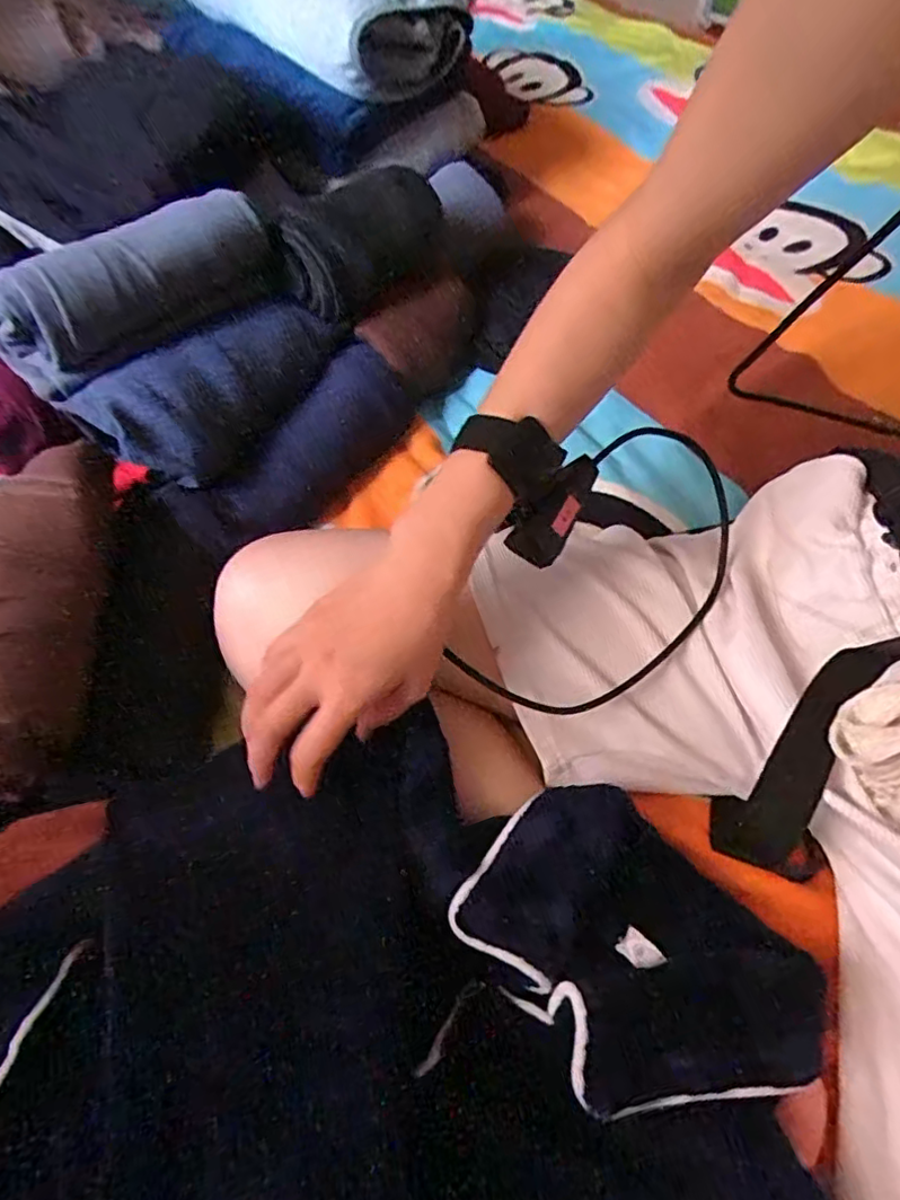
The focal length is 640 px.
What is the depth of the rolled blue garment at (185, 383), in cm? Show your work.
Endpoints: (107, 448), (345, 334)
Physical span ≈ 23.0 cm
Span in pixels = √((345 - 107)² + (448 - 334)²) = 264 px
Distance from the camera = focal length · physical span / span in pixels = 640 · 23.0 / 264 = 55.8 cm
